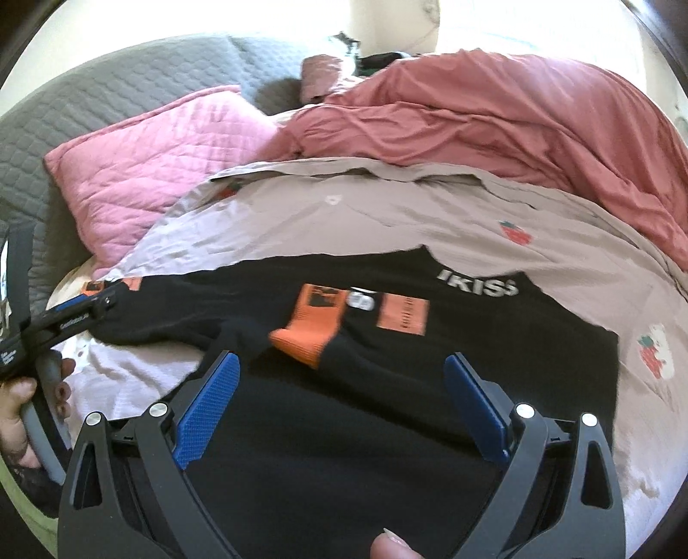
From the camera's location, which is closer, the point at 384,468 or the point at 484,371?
the point at 384,468

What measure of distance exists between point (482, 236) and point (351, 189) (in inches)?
10.22

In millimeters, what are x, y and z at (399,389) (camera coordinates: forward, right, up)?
(182, 43, -79)

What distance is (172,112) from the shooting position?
53.3 centimetres

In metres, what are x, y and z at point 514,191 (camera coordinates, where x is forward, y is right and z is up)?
(0.408, 0.332, 0.177)

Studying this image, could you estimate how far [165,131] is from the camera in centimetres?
50.7

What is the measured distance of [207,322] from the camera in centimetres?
24.9

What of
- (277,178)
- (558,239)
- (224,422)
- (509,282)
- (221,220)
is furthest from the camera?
(277,178)

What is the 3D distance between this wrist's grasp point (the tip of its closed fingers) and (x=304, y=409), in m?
0.085

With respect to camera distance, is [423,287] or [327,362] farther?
[423,287]

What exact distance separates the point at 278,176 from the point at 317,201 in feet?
0.445

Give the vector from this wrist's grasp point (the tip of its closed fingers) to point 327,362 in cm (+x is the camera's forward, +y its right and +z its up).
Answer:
(7.3, -1.3, -2.6)

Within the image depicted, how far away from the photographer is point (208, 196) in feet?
1.682

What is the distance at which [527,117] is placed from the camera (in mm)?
359

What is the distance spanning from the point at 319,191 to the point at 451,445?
459 mm

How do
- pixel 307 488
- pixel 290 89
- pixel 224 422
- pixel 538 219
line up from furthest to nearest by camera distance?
1. pixel 290 89
2. pixel 538 219
3. pixel 224 422
4. pixel 307 488

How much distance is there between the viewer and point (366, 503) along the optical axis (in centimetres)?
12.7

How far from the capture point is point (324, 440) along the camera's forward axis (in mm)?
164

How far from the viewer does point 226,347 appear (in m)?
0.223

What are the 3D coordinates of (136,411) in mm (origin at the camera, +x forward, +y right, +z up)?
(179, -204, -128)

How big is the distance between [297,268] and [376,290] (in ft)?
0.337

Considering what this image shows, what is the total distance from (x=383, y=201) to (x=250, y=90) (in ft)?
2.752

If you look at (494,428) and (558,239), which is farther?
(558,239)

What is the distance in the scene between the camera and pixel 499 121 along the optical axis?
0.397 meters

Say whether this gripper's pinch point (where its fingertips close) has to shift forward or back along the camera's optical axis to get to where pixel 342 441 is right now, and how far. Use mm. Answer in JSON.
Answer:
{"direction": "forward", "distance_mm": 33}

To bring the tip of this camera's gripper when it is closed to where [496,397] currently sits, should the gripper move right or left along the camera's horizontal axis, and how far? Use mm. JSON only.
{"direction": "right", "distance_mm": 52}

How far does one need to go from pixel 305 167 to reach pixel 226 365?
0.503m
